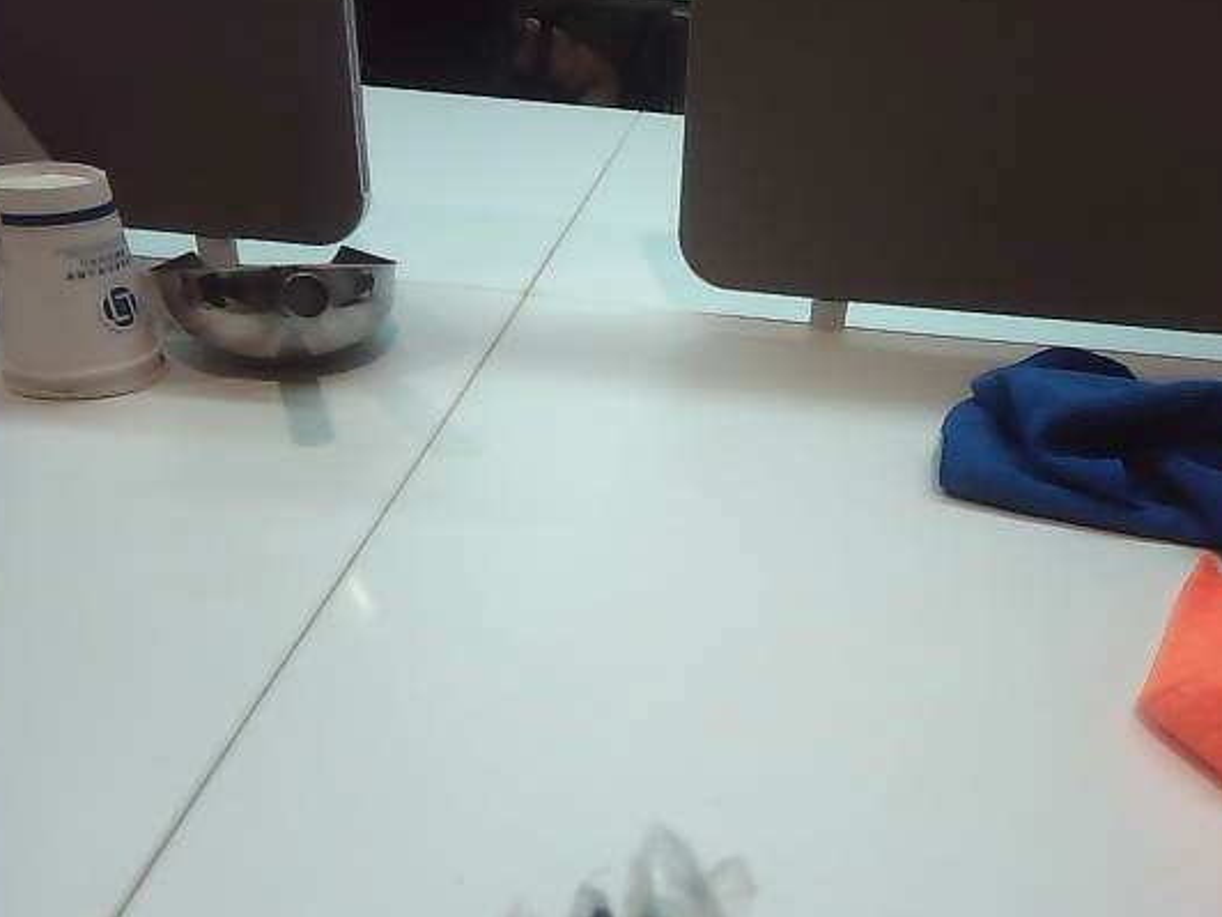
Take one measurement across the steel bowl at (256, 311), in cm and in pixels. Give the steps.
Physical size ≈ 4.8 cm
Opposite edges: (272, 265), (274, 359)
Apparent size = √((274 − 272)² + (359 − 265)²) = 94 px
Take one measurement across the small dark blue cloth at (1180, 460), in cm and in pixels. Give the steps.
Physical size ≈ 7.6 cm
Opposite edges: (1158, 537), (1204, 383)
Apparent size = √((1204 − 1158)² + (537 − 383)²) = 161 px
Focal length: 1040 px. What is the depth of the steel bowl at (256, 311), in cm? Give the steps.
Depth = focal length × physical size ÷ apparent size = 1040 × 4.8 ÷ 94 = 53.1 cm
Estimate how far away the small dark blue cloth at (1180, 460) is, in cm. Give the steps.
Depth = focal length × physical size ÷ apparent size = 1040 × 7.6 ÷ 161 = 49.1 cm
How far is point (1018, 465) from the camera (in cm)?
49.1
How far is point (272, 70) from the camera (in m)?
0.604
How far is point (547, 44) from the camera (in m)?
3.301
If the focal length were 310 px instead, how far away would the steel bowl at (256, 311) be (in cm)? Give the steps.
Depth = focal length × physical size ÷ apparent size = 310 × 4.8 ÷ 94 = 15.8 cm
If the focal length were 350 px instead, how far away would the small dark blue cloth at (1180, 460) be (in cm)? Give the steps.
Depth = focal length × physical size ÷ apparent size = 350 × 7.6 ÷ 161 = 16.5 cm
